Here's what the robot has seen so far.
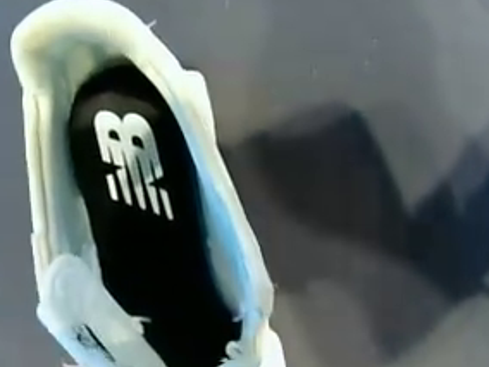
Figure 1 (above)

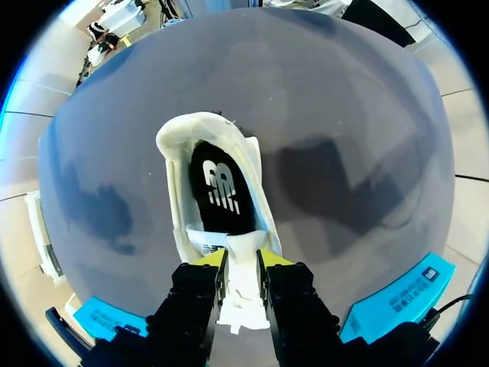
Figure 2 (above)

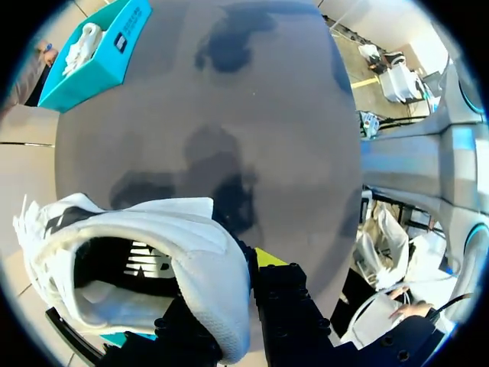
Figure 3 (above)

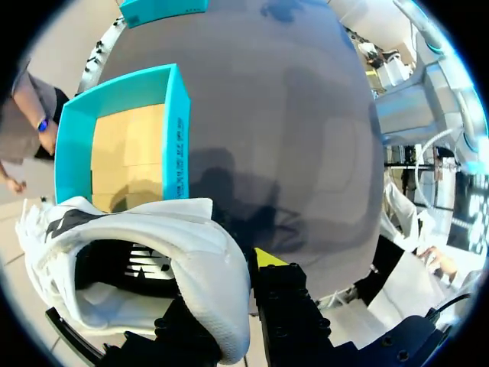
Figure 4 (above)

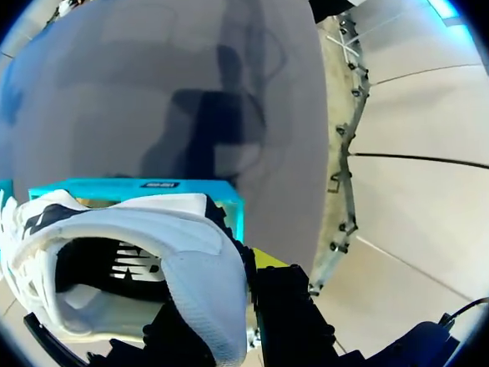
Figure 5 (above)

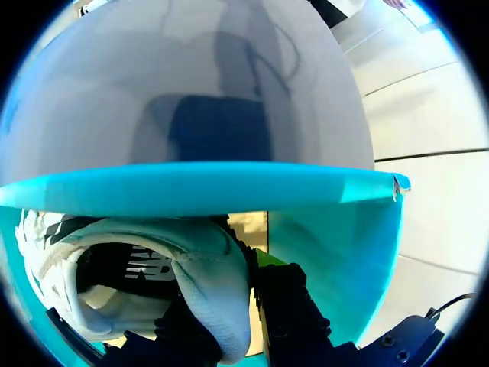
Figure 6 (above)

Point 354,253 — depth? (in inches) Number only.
2.4

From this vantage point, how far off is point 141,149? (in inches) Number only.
5.6

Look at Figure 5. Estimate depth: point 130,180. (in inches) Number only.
10.7

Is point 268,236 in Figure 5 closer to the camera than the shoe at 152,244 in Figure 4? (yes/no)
no

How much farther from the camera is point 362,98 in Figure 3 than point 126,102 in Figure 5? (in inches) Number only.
35.2

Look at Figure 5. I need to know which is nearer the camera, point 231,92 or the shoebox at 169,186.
shoebox at 169,186

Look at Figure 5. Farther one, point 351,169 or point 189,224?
point 351,169

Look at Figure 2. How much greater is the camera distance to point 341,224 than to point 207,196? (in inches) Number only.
1.5

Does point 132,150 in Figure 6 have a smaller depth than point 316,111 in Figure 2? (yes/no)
yes

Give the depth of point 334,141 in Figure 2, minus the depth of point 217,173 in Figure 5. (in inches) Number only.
-5.5

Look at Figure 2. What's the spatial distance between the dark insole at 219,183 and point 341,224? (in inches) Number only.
7.2

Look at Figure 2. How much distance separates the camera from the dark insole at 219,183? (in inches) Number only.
6.4

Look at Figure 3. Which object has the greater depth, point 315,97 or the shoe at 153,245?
point 315,97

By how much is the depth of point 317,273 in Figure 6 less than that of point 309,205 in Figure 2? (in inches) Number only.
4.5

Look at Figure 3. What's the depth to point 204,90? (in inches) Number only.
11.7

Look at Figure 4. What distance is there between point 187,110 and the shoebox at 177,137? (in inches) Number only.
4.1

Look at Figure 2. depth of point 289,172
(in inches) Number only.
7.8

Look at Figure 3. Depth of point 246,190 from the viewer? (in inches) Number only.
13.1

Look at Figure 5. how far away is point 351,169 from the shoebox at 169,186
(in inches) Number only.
52.8

